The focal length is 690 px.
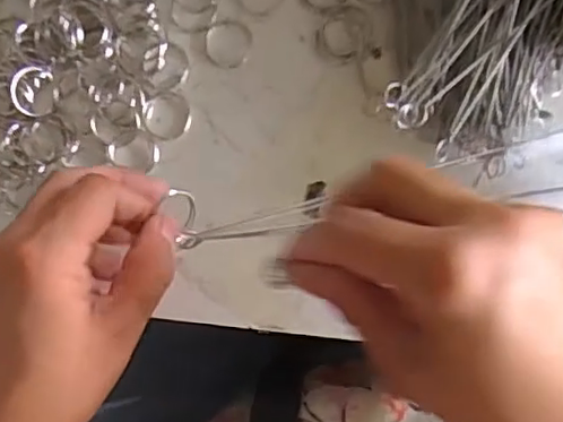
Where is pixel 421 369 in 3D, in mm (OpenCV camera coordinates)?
(44, 51, 220)

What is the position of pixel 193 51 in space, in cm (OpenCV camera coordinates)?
(-4.5, -8.0, 35.8)

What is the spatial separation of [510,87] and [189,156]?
15.1 centimetres

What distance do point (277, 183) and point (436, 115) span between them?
80 millimetres

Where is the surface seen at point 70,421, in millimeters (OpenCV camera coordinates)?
(-85, 85, 263)

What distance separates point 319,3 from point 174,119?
91 millimetres

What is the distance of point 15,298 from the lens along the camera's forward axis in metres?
0.25

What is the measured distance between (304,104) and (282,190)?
1.78 inches

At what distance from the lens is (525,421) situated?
21.2 cm

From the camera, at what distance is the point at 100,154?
35.1 centimetres

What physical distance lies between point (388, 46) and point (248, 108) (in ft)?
0.24

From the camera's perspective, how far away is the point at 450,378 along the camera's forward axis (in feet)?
0.71

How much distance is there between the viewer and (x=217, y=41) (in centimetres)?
35.9

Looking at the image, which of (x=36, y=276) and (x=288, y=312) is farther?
(x=288, y=312)

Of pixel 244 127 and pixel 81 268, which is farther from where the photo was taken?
pixel 244 127

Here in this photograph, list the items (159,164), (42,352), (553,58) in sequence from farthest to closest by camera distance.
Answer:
(159,164), (553,58), (42,352)

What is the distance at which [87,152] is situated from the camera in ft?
1.15

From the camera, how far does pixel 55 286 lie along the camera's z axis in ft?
0.82

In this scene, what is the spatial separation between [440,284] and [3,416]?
17.2cm

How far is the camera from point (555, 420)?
21.0 centimetres

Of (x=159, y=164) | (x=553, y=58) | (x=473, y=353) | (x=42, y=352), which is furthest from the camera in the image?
(x=159, y=164)

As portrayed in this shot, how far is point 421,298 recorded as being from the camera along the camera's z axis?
21.2cm

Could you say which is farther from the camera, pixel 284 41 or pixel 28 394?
pixel 284 41
